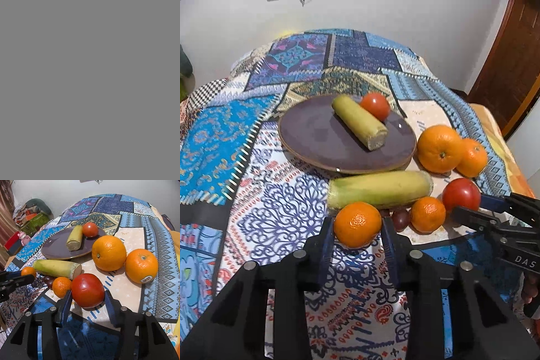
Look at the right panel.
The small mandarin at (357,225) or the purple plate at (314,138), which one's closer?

the small mandarin

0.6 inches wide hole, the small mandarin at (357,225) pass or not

nope

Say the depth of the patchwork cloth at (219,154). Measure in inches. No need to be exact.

7 inches

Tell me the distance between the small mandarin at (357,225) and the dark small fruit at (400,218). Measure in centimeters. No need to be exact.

6 centimeters

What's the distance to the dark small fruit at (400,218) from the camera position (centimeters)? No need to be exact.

16 centimeters

